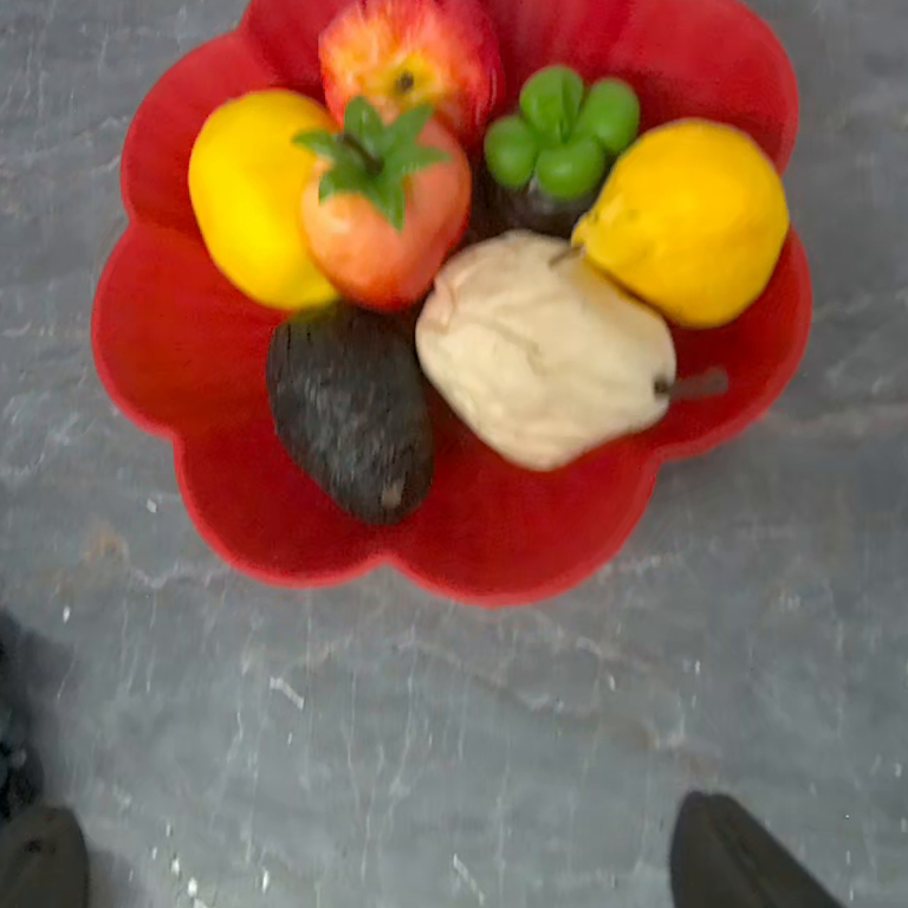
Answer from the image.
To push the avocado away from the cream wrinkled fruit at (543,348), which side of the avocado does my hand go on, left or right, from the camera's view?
right

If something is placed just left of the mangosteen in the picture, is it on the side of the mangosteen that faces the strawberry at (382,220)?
yes

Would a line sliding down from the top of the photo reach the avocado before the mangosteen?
no

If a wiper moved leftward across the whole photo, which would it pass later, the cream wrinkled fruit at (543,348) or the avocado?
the avocado

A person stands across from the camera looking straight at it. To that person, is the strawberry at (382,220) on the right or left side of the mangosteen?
right

